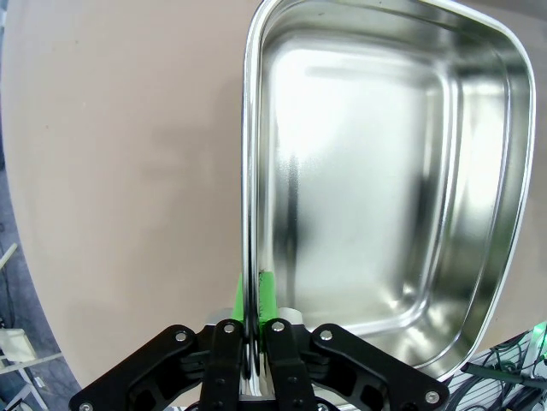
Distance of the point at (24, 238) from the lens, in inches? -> 11.7 inches
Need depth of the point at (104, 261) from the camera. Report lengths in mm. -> 302 millimeters
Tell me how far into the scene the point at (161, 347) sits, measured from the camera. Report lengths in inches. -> 3.7 inches
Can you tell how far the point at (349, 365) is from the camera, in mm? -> 92 millimeters
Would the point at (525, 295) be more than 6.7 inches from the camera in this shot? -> Yes
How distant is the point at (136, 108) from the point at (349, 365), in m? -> 0.282 meters
